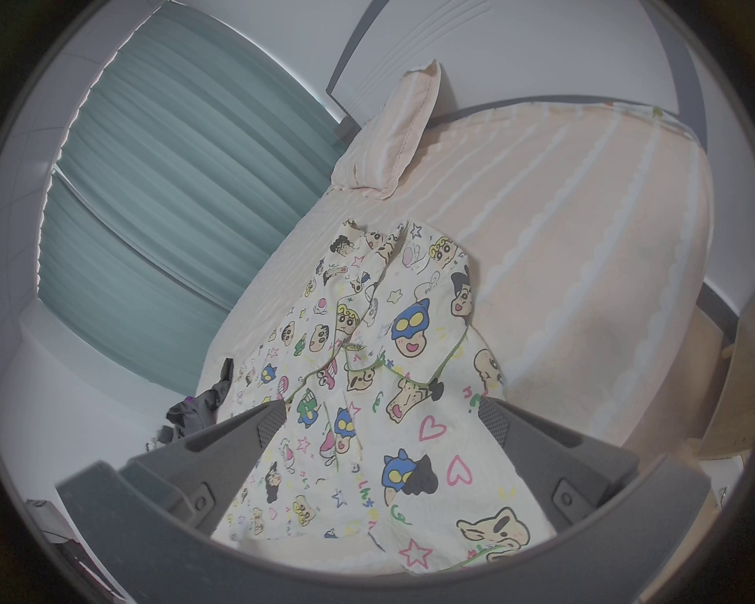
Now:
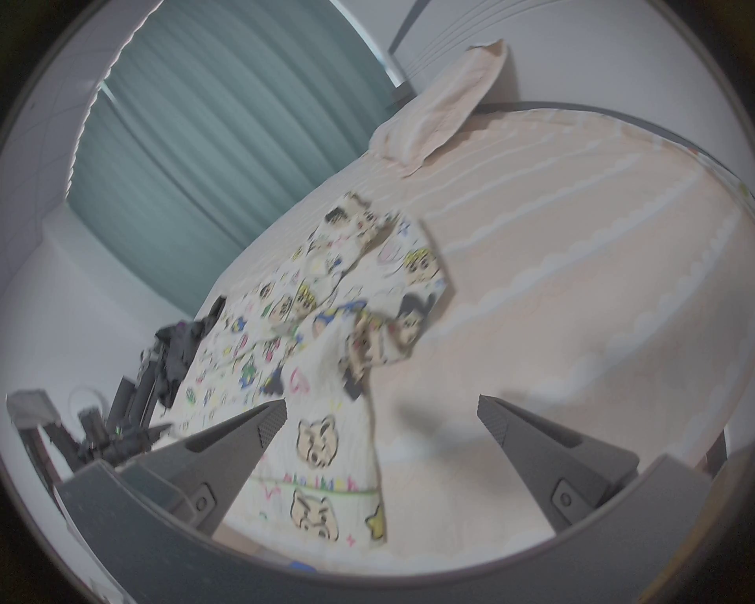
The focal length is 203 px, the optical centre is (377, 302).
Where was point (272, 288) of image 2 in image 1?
[293, 327]
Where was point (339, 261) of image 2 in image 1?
[366, 277]
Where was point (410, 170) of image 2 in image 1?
[389, 192]
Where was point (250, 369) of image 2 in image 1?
[309, 403]
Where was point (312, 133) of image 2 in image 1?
[270, 185]
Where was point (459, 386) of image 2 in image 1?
[521, 316]
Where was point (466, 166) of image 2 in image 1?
[438, 176]
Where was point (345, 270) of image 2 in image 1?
[375, 282]
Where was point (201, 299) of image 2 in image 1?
[195, 374]
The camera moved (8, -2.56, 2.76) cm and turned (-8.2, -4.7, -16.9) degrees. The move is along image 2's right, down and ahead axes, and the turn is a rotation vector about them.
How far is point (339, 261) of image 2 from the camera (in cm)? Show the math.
Same point in image 1: (366, 277)
Lens distortion: small
With the camera's turn undone = (366, 277) rotated by (8.2, 4.7, 16.9) degrees = (395, 247)
Disparity in x = 395 − 339 = 56 px
Pixels from centre = 395 − 377 = 18 px
Depth = (focal length × move right − pixels from centre × move ahead) / disparity = (203 × 8 − 18 × 2.76) / 56 = (1624 − 49.68) / 56 = 1574.32 / 56 = 28.1 cm
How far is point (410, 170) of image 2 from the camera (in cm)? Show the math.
Same point in image 1: (389, 192)
Lens distortion: too large to triangulate
Estimated depth ≈ 39.0 cm
